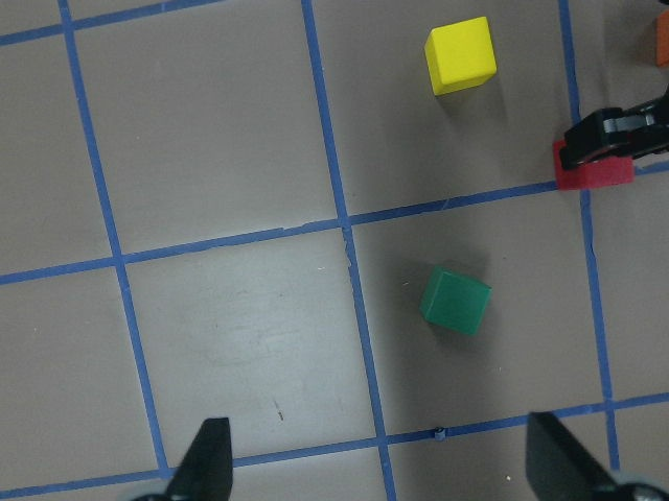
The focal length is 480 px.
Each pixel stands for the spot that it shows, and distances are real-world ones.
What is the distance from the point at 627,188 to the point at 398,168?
23.0cm

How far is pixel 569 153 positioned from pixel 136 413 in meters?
0.51

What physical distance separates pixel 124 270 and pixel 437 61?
1.230 ft

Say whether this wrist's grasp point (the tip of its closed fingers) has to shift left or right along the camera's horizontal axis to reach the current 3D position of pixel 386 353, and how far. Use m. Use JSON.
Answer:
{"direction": "right", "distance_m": 0.038}

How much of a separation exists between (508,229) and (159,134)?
1.206 ft

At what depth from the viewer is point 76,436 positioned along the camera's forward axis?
1.742 feet

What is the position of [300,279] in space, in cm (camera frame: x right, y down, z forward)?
(-4.0, 3.1, 50.4)

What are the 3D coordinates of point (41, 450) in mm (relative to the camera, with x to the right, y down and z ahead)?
(-331, 223, 534)

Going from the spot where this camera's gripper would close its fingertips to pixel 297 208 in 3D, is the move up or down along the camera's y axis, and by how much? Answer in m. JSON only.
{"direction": "up", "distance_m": 0.101}

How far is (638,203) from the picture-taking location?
48.4 cm

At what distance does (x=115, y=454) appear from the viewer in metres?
0.53

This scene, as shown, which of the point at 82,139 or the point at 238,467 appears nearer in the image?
the point at 82,139

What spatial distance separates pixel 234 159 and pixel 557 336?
38.0 centimetres

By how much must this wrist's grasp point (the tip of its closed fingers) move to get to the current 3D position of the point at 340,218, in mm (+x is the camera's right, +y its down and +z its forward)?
(-11, -90, 335)

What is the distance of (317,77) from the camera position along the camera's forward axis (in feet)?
1.58

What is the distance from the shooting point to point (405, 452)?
52.1cm

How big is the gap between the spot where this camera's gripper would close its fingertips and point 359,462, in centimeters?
40.3

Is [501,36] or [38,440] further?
[38,440]

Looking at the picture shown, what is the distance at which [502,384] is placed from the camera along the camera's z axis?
50.9 centimetres

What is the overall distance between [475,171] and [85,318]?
17.18 inches

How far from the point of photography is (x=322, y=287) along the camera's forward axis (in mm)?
504

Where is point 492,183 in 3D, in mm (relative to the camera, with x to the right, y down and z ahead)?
(155, -67, 486)

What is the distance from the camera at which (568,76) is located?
1.550 feet

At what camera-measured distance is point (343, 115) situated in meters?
0.48
